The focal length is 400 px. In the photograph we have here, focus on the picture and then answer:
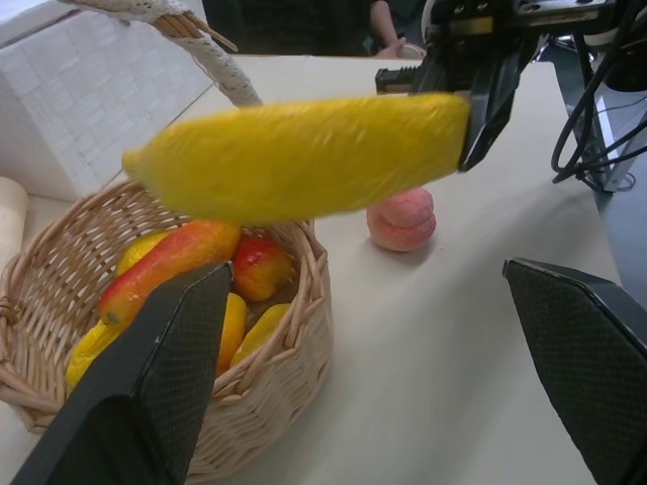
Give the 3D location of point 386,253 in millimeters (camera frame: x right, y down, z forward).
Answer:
(56, 8, 357)

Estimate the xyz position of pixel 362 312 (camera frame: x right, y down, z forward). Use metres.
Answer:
(0.031, 0.055, 0.315)

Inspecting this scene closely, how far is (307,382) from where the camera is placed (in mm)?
230

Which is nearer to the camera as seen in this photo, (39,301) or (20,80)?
(39,301)

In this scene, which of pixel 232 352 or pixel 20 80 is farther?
pixel 20 80

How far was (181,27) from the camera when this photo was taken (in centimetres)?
18.1

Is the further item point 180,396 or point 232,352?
point 232,352

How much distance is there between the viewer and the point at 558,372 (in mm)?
80

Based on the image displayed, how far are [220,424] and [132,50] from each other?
445 millimetres

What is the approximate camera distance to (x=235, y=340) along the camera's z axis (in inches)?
10.10

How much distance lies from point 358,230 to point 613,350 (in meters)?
0.316

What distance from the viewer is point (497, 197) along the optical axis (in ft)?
1.308

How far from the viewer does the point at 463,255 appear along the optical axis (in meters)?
0.349

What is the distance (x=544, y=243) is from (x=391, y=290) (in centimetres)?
14.9

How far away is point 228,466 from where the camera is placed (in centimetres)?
23.3

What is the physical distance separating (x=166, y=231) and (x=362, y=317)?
0.175m

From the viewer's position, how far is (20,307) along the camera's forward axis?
24.8 centimetres

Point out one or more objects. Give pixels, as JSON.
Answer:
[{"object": "basket", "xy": [264, 403]}]
